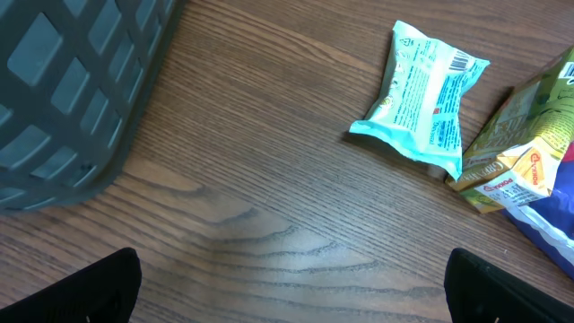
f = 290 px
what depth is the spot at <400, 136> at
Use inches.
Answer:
It's about 8.2 in away.
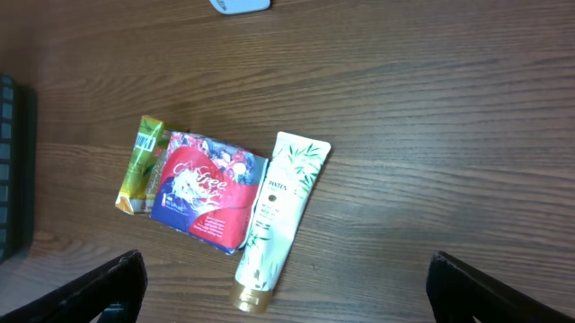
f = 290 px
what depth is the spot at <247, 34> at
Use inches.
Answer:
It's about 16.8 in away.
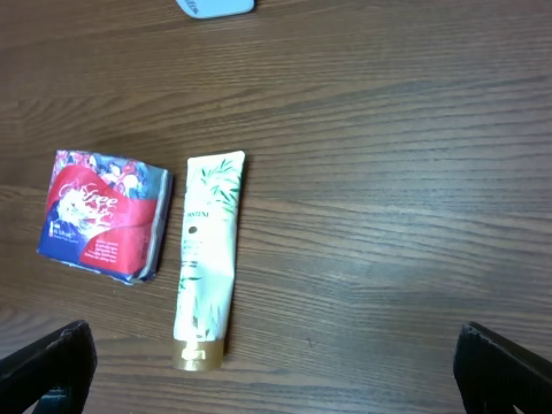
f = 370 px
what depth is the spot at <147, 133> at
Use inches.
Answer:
It's about 17.5 in away.
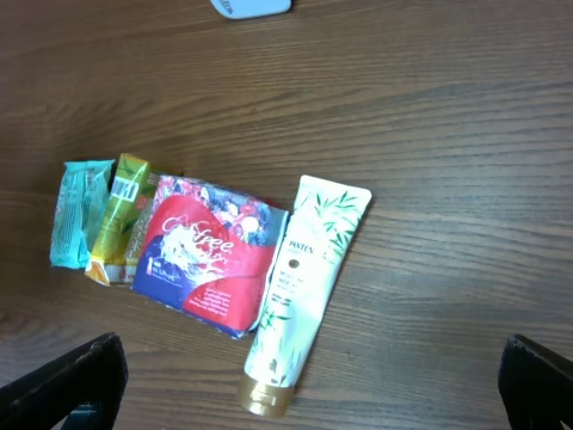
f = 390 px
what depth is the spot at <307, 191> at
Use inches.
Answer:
It's about 14.5 in away.
